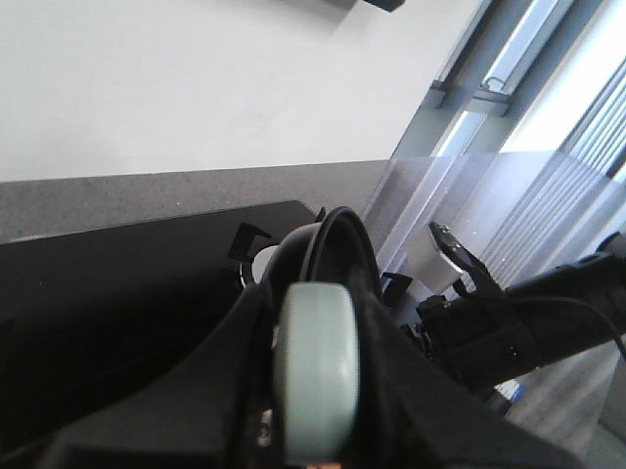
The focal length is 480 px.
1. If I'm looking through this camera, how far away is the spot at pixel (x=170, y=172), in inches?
around 27.3 inches
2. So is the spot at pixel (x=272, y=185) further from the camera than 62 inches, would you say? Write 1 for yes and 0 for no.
0
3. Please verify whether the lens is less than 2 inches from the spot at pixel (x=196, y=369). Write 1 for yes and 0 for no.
0
